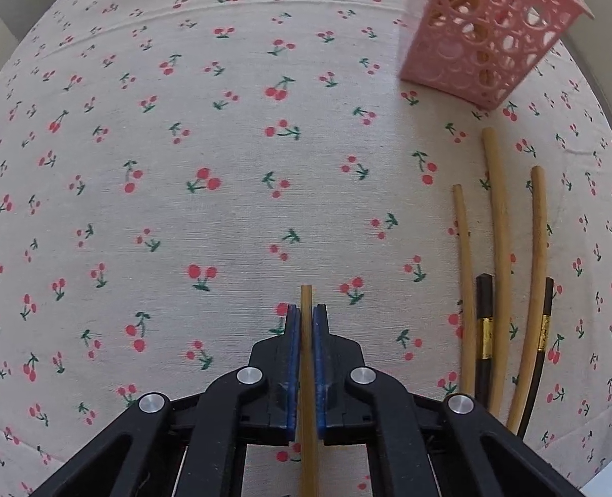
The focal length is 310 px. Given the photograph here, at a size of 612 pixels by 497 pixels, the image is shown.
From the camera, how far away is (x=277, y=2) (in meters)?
0.17

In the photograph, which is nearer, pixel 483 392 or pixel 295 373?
pixel 295 373

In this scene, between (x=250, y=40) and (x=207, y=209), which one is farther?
(x=250, y=40)

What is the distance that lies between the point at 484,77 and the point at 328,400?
175 millimetres

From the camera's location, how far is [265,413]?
66 millimetres

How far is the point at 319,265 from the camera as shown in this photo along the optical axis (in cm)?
13.6

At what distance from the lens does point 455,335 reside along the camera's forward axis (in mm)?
132

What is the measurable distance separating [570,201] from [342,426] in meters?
0.20

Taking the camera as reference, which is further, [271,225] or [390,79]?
[390,79]

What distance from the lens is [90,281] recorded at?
12.9 cm

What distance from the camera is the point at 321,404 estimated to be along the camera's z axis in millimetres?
71

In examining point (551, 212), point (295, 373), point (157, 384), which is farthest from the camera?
point (551, 212)

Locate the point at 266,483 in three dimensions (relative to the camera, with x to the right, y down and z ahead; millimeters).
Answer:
(-18, 109, 114)

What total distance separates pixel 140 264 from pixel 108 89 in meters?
0.12

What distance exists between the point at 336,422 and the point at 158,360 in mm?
96

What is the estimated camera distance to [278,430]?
2.43 inches

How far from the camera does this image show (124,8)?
169 millimetres

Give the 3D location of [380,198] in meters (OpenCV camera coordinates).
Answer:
(0.035, -0.023, 0.144)

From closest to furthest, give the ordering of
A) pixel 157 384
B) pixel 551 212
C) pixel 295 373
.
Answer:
pixel 295 373 < pixel 157 384 < pixel 551 212

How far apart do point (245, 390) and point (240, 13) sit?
221mm

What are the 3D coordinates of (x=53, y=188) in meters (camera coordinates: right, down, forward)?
(-0.149, -0.034, 0.137)

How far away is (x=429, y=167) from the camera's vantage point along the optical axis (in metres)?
0.15

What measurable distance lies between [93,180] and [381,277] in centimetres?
15.7
